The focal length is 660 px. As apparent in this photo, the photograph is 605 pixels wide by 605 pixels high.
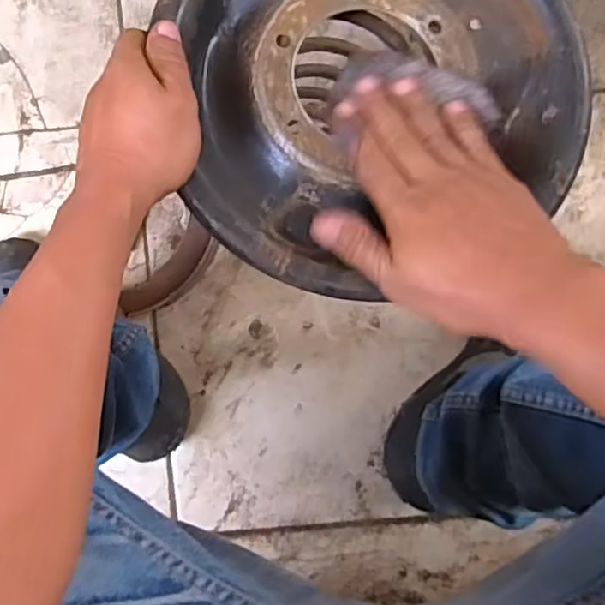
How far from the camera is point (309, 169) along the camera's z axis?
15.84 inches

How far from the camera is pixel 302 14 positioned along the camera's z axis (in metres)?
0.401

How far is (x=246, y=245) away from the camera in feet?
1.256

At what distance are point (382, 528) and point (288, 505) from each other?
0.095 m

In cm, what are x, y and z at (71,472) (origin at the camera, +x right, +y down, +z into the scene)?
(-9.7, 6.9, 27.8)

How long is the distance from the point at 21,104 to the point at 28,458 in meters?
0.568

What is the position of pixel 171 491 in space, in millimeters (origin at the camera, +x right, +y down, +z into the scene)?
(-143, 194, 725)

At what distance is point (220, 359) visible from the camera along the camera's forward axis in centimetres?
71.7

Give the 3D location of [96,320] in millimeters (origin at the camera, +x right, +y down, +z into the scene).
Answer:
(-98, 8, 304)

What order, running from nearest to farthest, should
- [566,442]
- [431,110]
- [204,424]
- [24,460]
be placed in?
1. [24,460]
2. [431,110]
3. [566,442]
4. [204,424]

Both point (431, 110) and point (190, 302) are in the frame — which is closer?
point (431, 110)

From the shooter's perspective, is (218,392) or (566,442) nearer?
(566,442)

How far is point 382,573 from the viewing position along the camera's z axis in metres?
0.730

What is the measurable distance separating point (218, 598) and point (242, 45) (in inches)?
12.44

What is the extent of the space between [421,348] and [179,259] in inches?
10.40

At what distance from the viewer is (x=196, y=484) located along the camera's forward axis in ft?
2.391

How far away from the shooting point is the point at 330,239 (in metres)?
0.372

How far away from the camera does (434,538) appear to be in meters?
0.730

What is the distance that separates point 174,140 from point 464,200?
0.517 ft

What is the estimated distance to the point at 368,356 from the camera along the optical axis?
72.1cm

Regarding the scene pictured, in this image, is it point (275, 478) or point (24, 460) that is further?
point (275, 478)

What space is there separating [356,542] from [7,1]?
0.706 meters

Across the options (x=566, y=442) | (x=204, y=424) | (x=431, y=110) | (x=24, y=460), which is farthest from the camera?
(x=204, y=424)
